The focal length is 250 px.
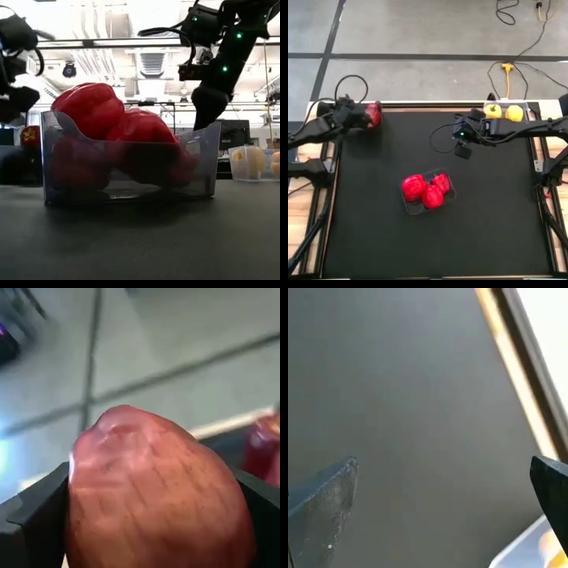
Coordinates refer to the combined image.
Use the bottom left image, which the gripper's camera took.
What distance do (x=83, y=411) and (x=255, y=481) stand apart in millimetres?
1728

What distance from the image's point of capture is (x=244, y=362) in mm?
1471

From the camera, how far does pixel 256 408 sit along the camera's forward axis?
1.28 meters

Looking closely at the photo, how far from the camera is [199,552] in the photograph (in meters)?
0.07

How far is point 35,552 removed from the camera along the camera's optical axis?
0.06m

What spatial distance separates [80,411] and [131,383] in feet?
1.35

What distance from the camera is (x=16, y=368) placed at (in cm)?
255.1

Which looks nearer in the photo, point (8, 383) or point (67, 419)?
point (67, 419)

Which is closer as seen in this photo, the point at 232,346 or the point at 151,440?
the point at 151,440

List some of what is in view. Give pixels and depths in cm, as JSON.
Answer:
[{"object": "dark maroon apple-like fruit", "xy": [159, 498], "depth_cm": 6.9}]

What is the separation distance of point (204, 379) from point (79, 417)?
33.91 inches

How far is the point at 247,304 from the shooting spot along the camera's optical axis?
5.770 feet

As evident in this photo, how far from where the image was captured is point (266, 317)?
1.62 metres

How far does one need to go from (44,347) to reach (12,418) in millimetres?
906

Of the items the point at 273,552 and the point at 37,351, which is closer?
the point at 273,552

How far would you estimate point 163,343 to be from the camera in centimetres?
184.8

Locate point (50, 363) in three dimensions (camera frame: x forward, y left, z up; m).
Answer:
(2.322, 0.840, 0.603)

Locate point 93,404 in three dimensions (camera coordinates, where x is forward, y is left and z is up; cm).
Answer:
(177.2, 33.1, 16.8)
